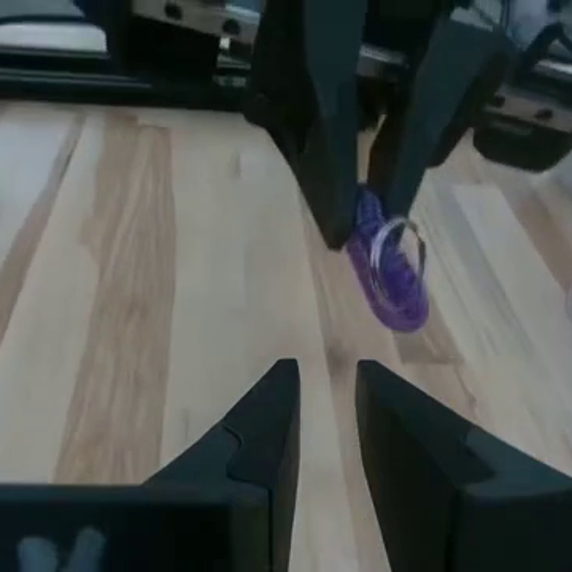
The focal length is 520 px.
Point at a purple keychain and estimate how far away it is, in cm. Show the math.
Position in the image: (391, 280)
Edges: (362, 190), (418, 328)
Apparent size = sqrt((418 - 362)**2 + (328 - 190)**2) = 149 px
Actual size ~ 4.2 cm
Distance from the camera = focal length * actual size / apparent size = 520 * 4.2 / 149 = 14.7 cm
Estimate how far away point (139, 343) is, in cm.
28.4
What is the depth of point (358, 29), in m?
0.15
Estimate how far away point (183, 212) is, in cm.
37.0
